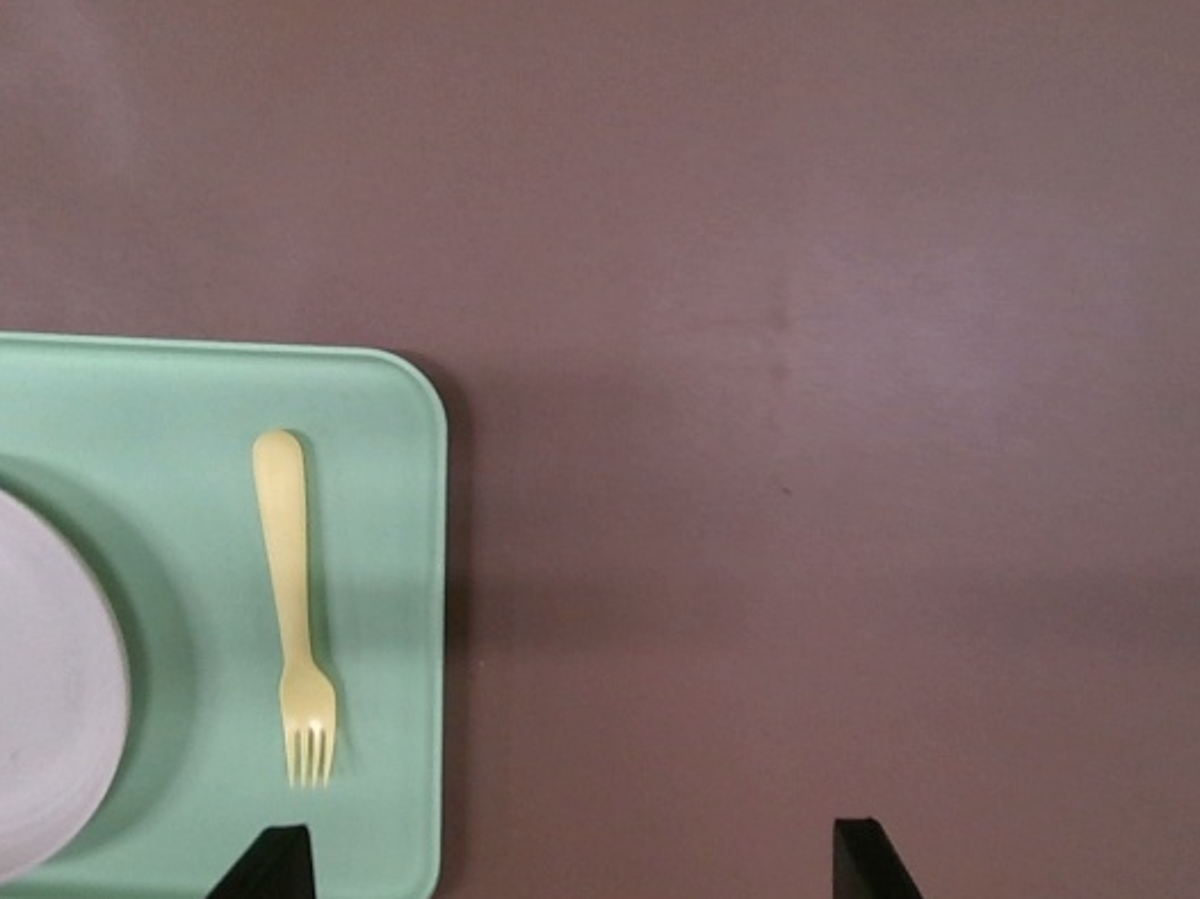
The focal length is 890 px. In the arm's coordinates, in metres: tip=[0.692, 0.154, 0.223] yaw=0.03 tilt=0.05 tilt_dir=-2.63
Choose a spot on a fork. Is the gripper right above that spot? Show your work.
Fork: at (304, 692)
Going straight down, the gripper lands at: (627, 575)
Error right in the image ≈ -0.145 m
Error up in the image ≈ -0.051 m
Image right, in the arm's axes = (cos(yaw), sin(yaw)) = (cos(0.03), sin(0.03)) = (1.000, 0.030)
Image up, in the arm's axes = (-sin(yaw), cos(yaw)) = (-0.030, 1.000)
Move = error right · image right + error up · image up = -0.145 · (1.000, 0.030) + (-0.051) · (-0.030, 1.000) = (-0.143, -0.055) m
Goal = tip + move = (0.692, 0.154) + (-0.143, -0.055) = (0.549, 0.099) m
Length of the move = √((-0.143)² + (-0.055)²) = 0.153 m
Lined up (within 0.02 m)? 0.153 ≥ 0.02, so no
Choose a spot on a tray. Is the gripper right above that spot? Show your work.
Tray: at (117, 434)
Going straight down, the gripper lands at: (627, 575)
Error right in the image ≈ -0.220 m
Error up in the image ≈ 0.066 m
Image right, in the arm's axes = (cos(yaw), sin(yaw)) = (cos(0.03), sin(0.03)) = (1.000, 0.030)
Image up, in the arm's axes = (-sin(yaw), cos(yaw)) = (-0.030, 1.000)
Move = error right · image right + error up · image up = -0.220 · (1.000, 0.030) + 0.066 · (-0.030, 1.000) = (-0.222, 0.059) m
Goal = tip + move = (0.692, 0.154) + (-0.222, 0.059) = (0.470, 0.213) m
Length of the move = √((-0.222)² + 0.059²) = 0.230 m
Lined up (within 0.02 m)? 0.230 ≥ 0.02, so no
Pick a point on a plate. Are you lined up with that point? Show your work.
Plate: at (12, 651)
Going straight down, the gripper lands at: (627, 575)
Error right in the image ≈ -0.277 m
Error up in the image ≈ -0.031 m
Image right, in the arm's axes = (cos(yaw), sin(yaw)) = (cos(0.03), sin(0.03)) = (1.000, 0.030)
Image up, in the arm's axes = (-sin(yaw), cos(yaw)) = (-0.030, 1.000)
Move = error right · image right + error up · image up = -0.277 · (1.000, 0.030) + (-0.031) · (-0.030, 1.000) = (-0.276, -0.039) m
Goal = tip + move = (0.692, 0.154) + (-0.276, -0.039) = (0.416, 0.115) m
Length of the move = √((-0.276)² + (-0.039)²) = 0.279 m
Lined up (within 0.02 m)? 0.279 ≥ 0.02, so no
